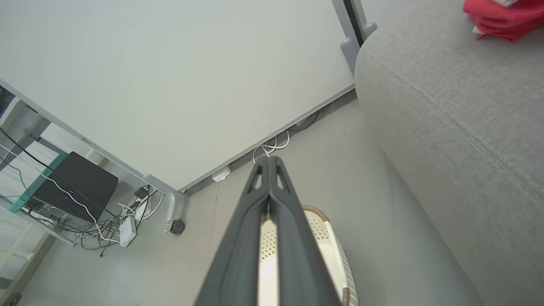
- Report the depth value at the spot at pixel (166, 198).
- The camera is 47 inches from the spot at pixel (166, 198).
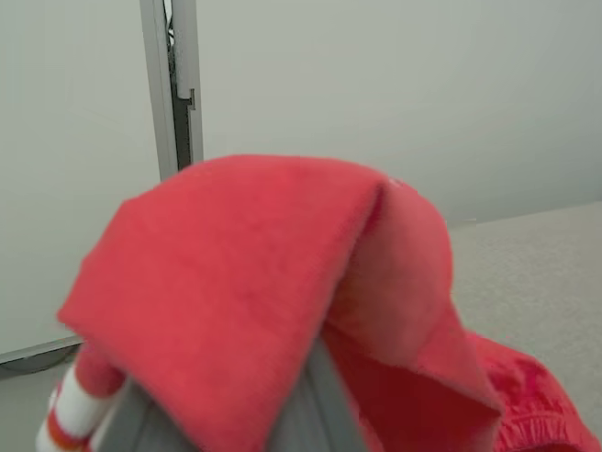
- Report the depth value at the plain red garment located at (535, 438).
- The camera is 10 inches from the plain red garment located at (535, 438).
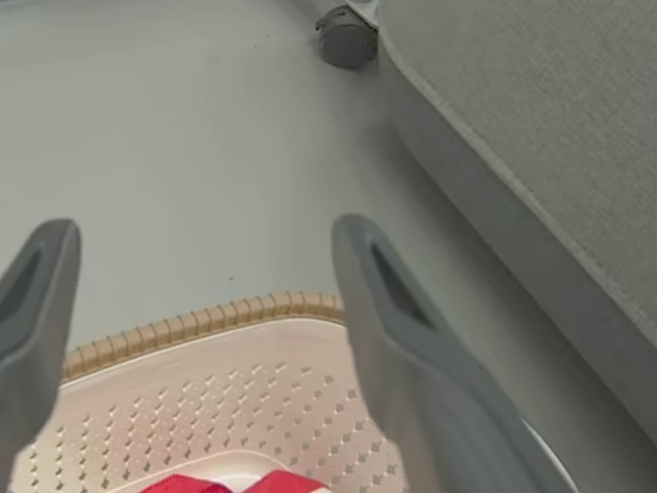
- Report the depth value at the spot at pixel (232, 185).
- The camera is 22 inches from the spot at pixel (232, 185).
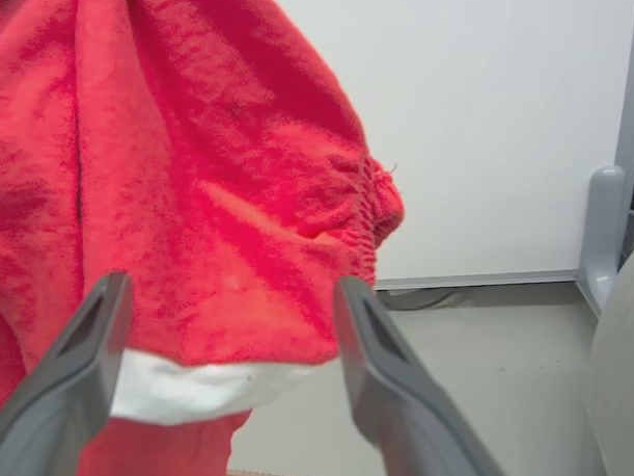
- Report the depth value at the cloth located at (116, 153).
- The camera is 5 inches from the cloth located at (116, 153).
